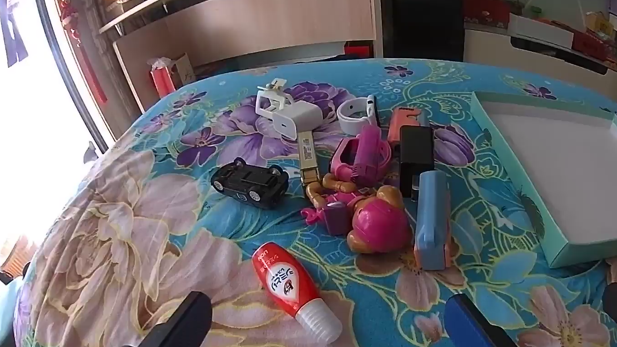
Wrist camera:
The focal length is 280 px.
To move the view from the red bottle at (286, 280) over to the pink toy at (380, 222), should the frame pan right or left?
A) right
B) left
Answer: A)
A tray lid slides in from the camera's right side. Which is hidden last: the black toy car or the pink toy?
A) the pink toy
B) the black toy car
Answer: B)
